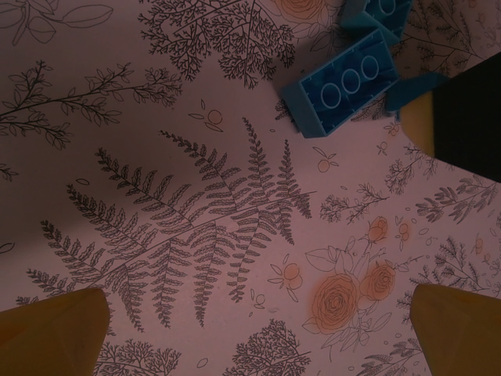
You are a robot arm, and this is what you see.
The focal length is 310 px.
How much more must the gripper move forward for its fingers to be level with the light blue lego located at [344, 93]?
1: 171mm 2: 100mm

2

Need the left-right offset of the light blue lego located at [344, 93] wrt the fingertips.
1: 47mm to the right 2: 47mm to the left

1

